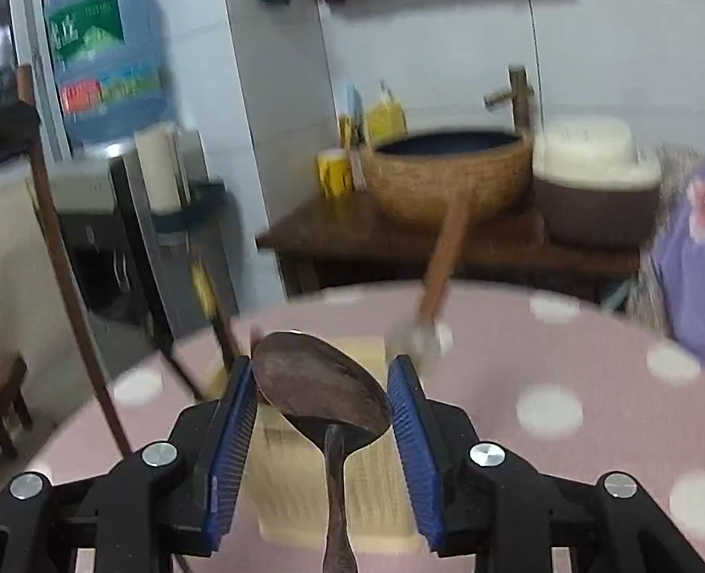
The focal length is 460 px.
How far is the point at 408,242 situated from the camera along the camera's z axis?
2.790 feet

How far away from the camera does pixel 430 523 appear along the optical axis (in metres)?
0.076

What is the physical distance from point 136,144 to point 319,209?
1.538ft

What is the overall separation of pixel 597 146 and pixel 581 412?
419mm

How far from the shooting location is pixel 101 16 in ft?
2.391

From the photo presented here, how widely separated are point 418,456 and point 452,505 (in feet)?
0.058

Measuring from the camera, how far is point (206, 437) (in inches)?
3.49

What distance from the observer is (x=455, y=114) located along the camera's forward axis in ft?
3.687

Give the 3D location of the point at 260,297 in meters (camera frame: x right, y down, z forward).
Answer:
(-0.240, 0.030, 1.180)

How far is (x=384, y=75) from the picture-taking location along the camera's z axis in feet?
3.773

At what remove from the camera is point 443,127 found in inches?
45.41

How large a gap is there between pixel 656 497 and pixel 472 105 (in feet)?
3.383

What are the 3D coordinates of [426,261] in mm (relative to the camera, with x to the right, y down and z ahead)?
(137, -44, 832)

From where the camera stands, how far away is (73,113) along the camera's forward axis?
81.7 centimetres

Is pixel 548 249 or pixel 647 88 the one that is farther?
pixel 647 88

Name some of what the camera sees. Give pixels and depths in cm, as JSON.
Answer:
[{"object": "basin", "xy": [449, 175], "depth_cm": 78.3}, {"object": "spoon", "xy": [322, 404], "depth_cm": 12.7}, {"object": "pale utensil box", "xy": [373, 507], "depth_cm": 29.0}]

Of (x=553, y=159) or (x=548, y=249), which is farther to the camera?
(x=548, y=249)

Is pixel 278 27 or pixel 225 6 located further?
pixel 278 27
